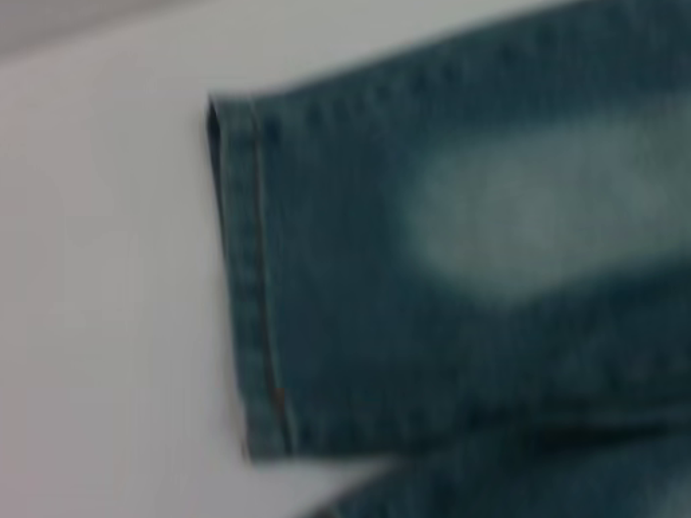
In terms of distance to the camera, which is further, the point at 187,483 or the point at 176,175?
the point at 176,175

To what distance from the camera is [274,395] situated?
1.063ft

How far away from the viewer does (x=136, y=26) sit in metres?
0.45

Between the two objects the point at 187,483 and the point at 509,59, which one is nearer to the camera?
the point at 187,483

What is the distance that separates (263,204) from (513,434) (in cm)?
15.2

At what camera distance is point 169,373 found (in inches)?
13.39

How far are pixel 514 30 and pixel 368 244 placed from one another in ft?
0.47

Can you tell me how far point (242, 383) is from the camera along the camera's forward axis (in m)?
0.33

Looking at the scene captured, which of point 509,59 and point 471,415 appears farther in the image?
point 509,59

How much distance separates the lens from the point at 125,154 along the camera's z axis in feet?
1.36

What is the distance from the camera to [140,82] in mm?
442

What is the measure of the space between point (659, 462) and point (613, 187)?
12.5 cm

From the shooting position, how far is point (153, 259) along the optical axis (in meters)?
0.38

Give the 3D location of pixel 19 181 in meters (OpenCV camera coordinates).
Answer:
(-0.161, -0.038, 0.411)

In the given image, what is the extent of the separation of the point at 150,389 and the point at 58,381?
0.04 meters

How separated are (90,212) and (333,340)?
14.4cm

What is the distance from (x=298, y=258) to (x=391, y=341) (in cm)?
5.9

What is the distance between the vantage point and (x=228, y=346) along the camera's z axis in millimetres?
344

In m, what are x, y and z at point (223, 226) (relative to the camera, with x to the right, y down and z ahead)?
(-0.055, -0.015, 0.372)

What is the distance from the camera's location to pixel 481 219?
0.36m

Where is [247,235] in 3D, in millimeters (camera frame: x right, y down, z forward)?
(-44, -11, 368)
